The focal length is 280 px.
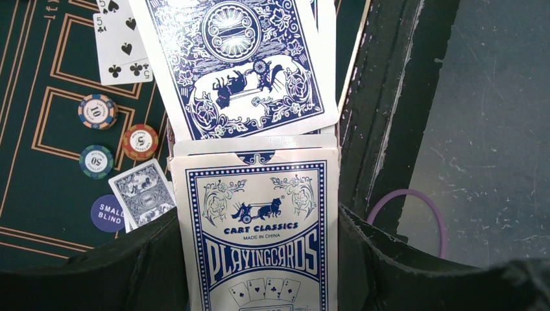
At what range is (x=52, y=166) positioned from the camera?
0.339m

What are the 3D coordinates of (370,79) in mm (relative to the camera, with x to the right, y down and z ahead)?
(119, -102, 361)

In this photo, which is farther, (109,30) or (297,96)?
(109,30)

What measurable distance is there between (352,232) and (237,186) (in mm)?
46

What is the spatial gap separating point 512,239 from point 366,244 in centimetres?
42.4

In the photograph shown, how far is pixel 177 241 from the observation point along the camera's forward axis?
4.11 inches

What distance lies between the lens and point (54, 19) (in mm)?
334

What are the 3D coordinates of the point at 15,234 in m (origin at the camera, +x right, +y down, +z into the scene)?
(-0.324, 0.093, 0.338)

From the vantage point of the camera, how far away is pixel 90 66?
33.8cm

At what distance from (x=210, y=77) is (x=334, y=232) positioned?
0.256 feet

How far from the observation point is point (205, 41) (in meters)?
0.102

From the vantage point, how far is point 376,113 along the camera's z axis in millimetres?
362

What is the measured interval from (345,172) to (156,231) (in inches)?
11.62

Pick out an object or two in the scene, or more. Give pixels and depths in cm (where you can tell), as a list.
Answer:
- blue-backed card (237, 65): 10.4 cm
- blue-and-white playing-card box (259, 233)

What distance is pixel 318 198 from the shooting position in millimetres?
111

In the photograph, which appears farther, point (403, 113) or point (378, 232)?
point (403, 113)

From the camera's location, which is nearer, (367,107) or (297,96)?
(297,96)

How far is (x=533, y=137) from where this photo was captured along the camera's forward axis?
375mm
